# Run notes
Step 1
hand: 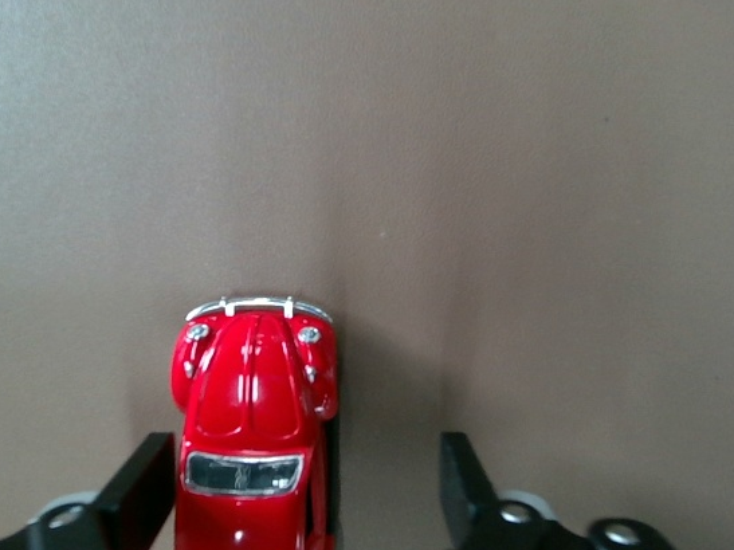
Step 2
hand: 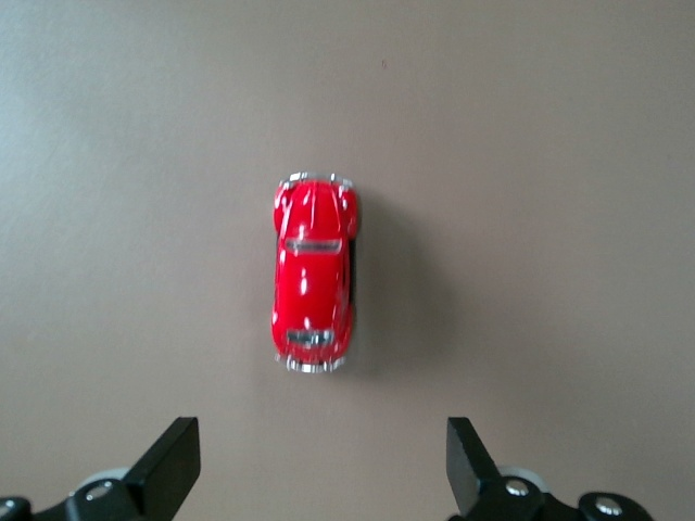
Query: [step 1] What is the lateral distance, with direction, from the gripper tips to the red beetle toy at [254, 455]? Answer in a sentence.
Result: Relative to the jaws, the side-to-side position of the red beetle toy at [254, 455] is 1.1 cm left.
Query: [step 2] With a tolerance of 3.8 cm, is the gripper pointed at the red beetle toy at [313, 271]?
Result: nope
